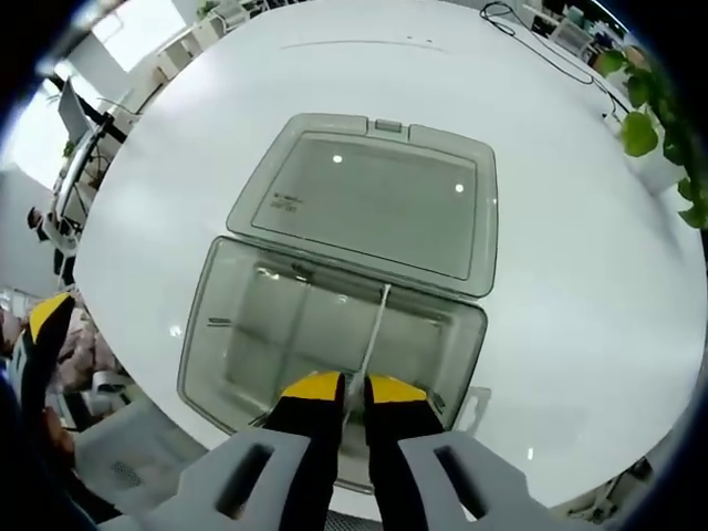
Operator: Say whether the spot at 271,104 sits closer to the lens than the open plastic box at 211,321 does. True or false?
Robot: false
